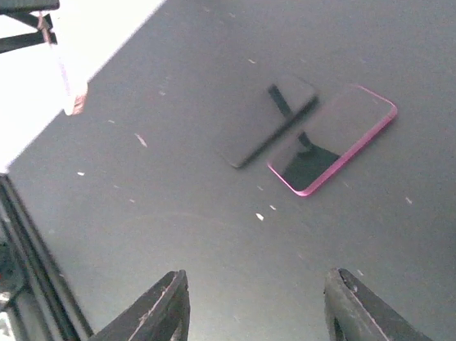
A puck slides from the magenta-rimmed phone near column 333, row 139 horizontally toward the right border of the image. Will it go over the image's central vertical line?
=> no
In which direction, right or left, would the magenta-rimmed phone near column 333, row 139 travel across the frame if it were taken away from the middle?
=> right
